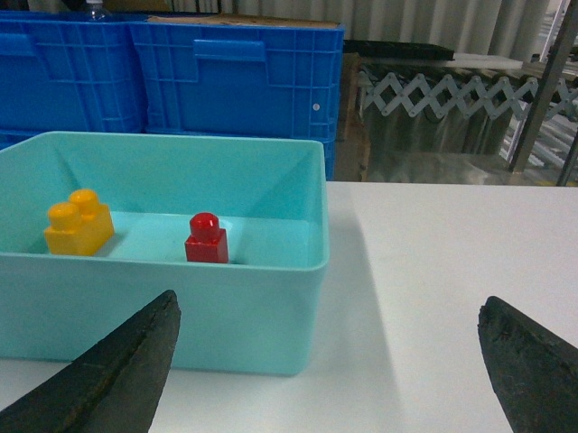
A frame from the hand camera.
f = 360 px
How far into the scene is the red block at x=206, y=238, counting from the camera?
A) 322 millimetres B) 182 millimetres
A
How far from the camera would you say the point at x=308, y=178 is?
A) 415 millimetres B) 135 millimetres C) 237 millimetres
A
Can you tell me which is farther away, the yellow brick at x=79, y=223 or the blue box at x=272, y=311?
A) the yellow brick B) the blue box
A
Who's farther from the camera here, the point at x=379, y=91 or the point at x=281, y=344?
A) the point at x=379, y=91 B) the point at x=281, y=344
A
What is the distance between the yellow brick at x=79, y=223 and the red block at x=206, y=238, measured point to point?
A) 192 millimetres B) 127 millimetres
B
